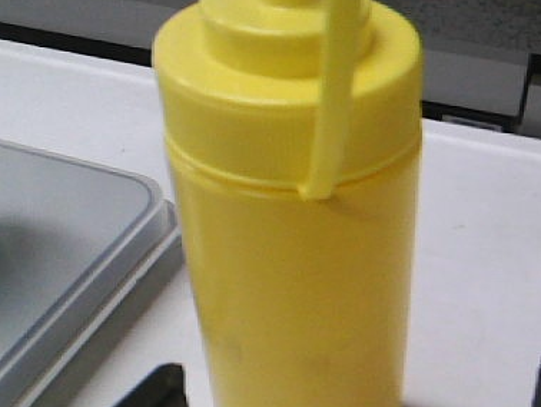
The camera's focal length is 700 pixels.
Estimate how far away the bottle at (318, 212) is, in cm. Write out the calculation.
Physical size: about 5.6 cm
Edge pixels: (181, 212), (415, 212)
Size in pixels = 415 - 181 = 234 px
Depth = focal length * physical size / size in pixels = 700 * 5.6 / 234 = 16.8 cm
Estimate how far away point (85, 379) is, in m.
0.283
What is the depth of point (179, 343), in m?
0.300
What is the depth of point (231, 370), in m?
0.194
